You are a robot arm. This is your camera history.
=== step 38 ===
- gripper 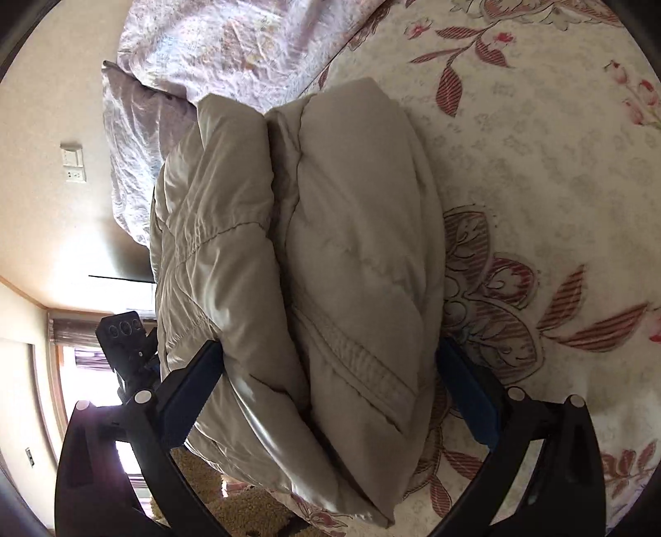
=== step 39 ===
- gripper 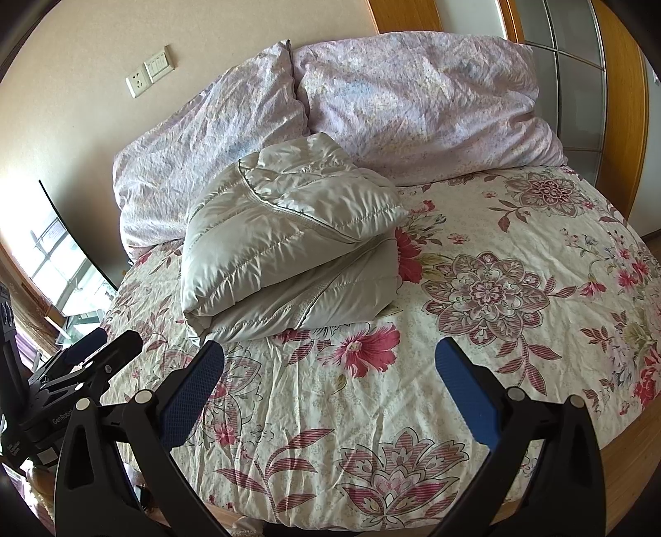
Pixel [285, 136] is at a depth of 44.2 centimeters.
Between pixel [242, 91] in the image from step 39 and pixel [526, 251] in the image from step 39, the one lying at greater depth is pixel [242, 91] in the image from step 39.
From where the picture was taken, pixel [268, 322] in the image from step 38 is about 9.1 centimeters away.
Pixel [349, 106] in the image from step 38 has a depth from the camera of 9.6 centimeters.
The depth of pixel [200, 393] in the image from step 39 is 8.0 centimeters.
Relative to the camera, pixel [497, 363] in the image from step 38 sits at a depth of 8.6 centimeters.
